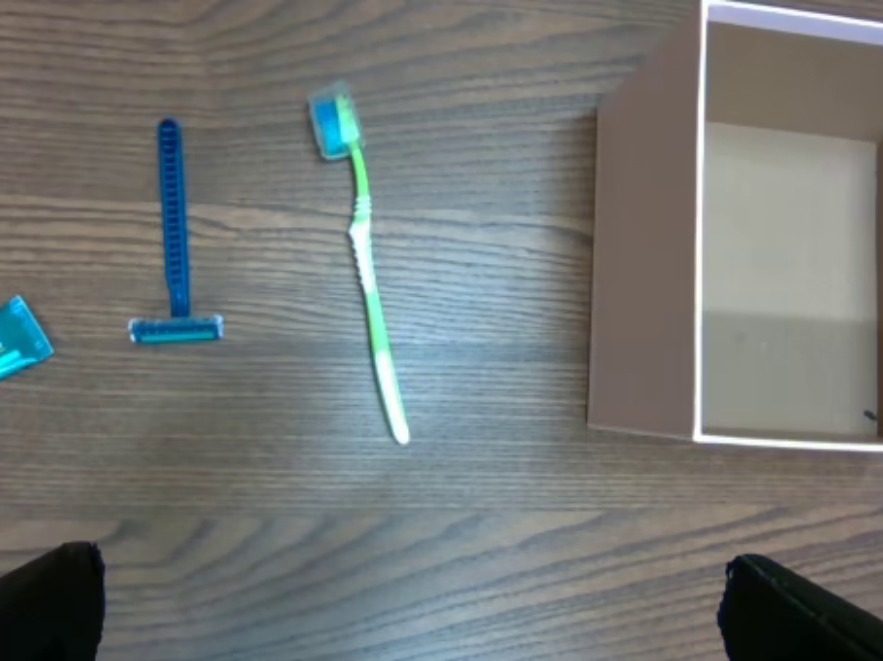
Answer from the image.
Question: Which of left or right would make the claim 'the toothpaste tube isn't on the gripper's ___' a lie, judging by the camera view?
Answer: Left

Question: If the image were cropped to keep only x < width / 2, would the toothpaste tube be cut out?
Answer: No

